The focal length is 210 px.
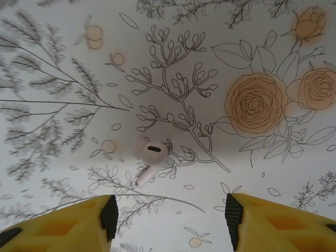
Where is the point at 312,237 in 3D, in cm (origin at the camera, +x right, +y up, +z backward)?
(4.1, -3.2, -5.8)

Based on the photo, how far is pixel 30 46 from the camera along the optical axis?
122 millimetres

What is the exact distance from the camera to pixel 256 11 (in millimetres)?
121

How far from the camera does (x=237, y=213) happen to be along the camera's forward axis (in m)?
0.081

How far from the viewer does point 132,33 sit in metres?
0.122

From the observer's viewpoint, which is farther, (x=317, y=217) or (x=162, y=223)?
(x=162, y=223)

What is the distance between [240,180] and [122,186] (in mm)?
78

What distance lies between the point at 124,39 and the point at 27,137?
88 mm

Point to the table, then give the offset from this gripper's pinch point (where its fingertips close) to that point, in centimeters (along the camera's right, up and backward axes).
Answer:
(63, 63), offset (-6.6, 7.4, -3.1)

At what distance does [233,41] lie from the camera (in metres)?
0.123

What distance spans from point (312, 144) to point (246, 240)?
0.309 feet

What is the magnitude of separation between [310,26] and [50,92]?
0.164 m

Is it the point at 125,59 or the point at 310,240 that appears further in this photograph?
the point at 125,59

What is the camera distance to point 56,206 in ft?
0.450

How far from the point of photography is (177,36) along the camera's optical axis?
0.401ft

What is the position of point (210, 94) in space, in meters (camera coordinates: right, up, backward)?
(0.026, 0.019, -0.128)

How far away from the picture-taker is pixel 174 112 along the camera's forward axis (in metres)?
0.129
